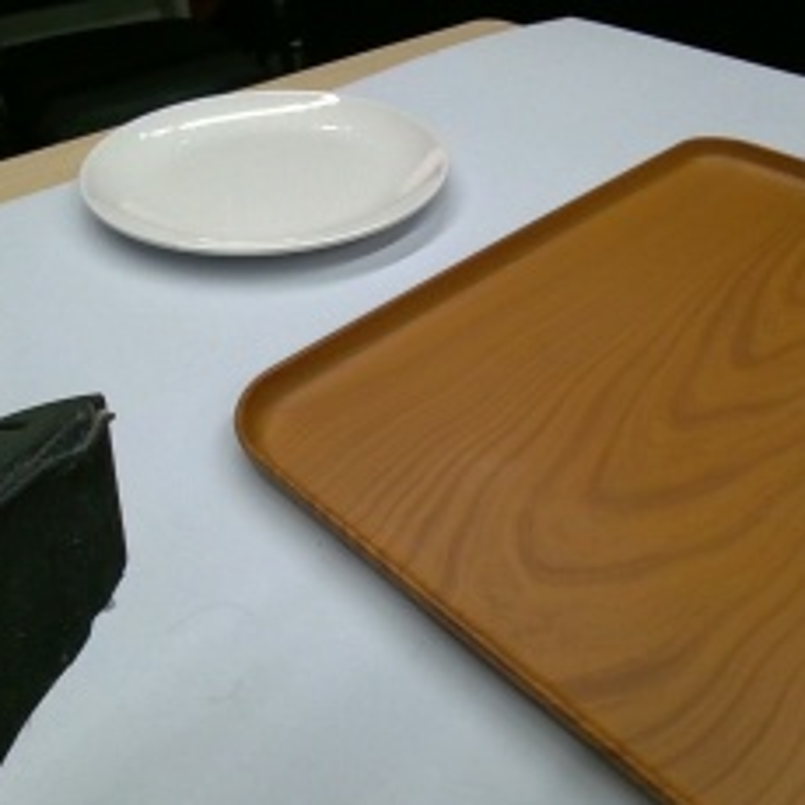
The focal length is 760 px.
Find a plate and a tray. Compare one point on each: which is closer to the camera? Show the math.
Plate: at (260, 169), depth ≈ 44.3 cm
Tray: at (579, 435), depth ≈ 28.4 cm
Depths: 28.4 < 44.3
Closer to the camera: tray
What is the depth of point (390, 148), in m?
0.461
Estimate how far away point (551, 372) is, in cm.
31.0
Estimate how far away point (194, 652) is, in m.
0.218
